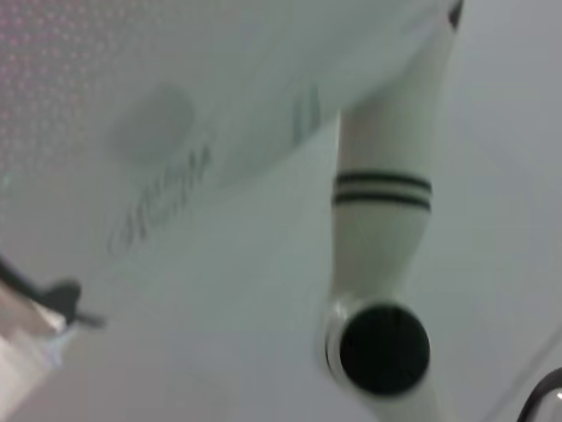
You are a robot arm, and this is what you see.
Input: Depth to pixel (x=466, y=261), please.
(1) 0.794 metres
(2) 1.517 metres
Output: 1
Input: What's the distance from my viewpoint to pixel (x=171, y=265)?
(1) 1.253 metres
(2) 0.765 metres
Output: 2
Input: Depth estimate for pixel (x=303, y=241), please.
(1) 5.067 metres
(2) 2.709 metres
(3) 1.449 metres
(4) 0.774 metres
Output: 4
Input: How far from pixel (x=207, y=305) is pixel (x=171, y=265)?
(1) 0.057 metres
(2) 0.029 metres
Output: 1
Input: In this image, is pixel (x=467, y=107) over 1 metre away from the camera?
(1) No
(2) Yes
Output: 1
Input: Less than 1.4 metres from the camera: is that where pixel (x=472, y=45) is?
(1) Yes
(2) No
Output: 1
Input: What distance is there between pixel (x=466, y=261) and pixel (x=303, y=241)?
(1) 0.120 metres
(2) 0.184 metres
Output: 2
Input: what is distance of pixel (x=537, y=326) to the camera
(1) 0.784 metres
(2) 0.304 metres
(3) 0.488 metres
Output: 1
